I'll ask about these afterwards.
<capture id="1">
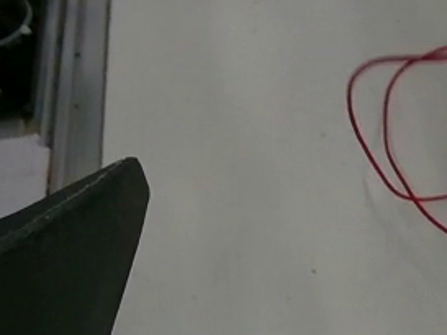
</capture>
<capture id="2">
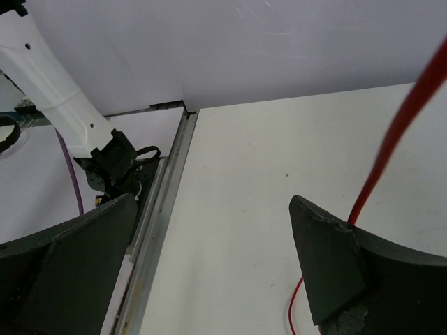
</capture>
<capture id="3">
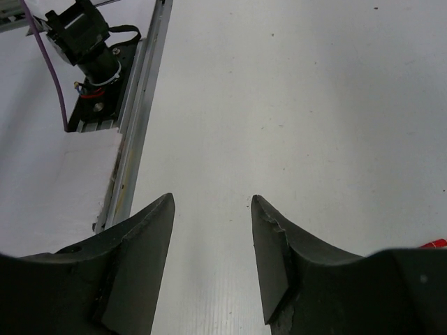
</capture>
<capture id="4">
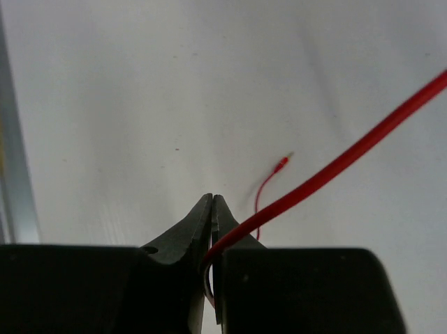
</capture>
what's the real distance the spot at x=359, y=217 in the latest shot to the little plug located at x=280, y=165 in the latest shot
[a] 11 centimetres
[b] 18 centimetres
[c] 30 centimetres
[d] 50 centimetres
a
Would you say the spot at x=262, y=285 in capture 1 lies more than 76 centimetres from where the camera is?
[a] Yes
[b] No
b
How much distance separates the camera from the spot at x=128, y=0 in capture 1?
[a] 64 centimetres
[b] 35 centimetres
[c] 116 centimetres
a
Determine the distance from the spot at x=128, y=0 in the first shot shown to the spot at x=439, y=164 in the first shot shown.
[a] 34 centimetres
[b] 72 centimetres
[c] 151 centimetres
a
